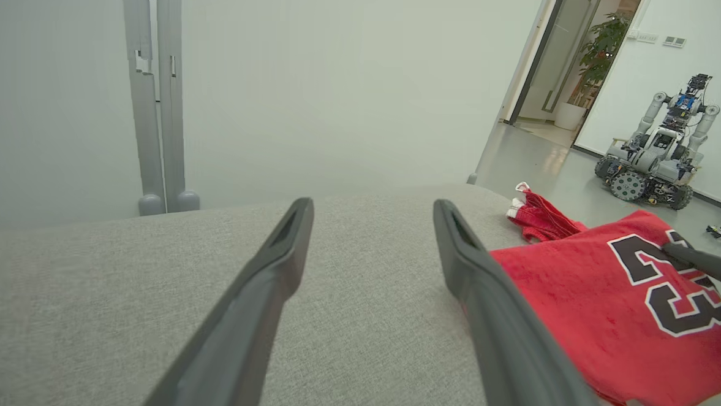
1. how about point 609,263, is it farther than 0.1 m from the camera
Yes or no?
Yes
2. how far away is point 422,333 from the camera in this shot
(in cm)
I'd estimate 25.8 cm.
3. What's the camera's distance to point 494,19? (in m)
About 0.834 m.
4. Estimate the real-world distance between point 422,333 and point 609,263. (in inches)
Looks like 7.2 in.
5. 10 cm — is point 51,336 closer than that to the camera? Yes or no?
No
